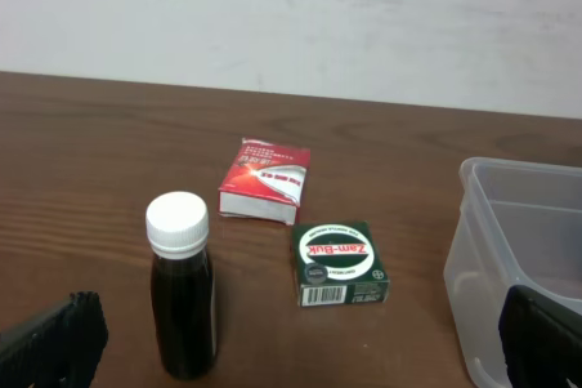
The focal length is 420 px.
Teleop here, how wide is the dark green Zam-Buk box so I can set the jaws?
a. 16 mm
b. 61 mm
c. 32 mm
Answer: b
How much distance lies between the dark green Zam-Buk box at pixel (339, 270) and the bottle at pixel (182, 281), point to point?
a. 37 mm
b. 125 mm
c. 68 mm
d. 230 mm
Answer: b
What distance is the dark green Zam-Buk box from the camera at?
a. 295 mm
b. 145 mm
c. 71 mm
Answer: a
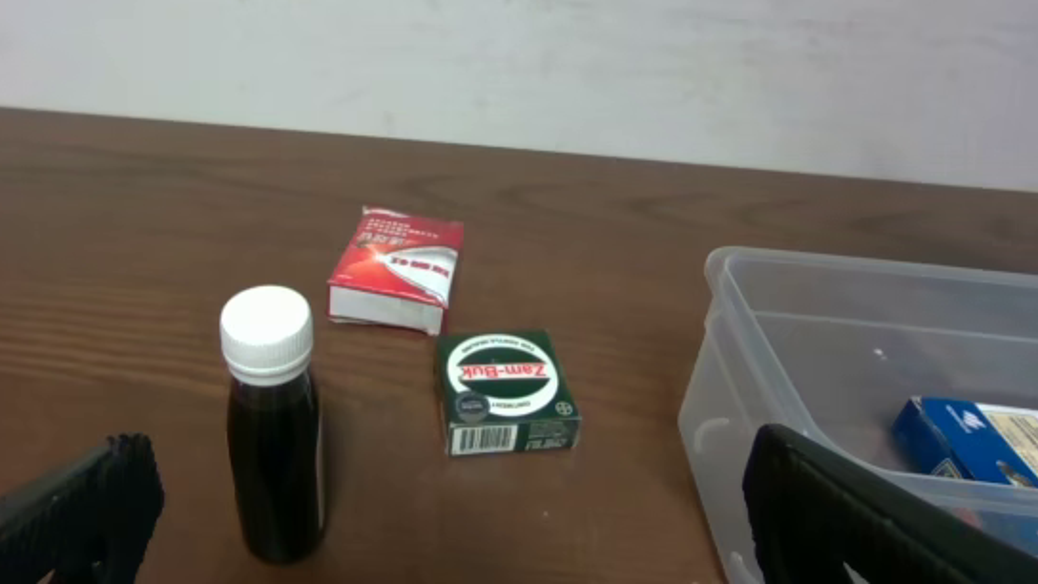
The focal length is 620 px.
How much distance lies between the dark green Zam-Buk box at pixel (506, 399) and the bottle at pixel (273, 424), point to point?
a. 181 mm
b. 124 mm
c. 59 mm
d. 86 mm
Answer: b
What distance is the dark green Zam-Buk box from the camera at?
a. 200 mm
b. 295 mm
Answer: b
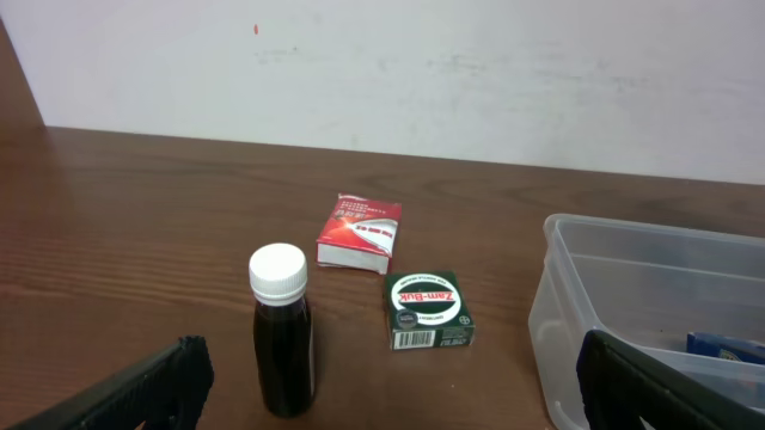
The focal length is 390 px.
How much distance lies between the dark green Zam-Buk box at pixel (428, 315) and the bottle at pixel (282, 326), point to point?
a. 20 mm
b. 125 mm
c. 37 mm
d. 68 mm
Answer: b
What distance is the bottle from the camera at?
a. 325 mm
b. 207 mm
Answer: b
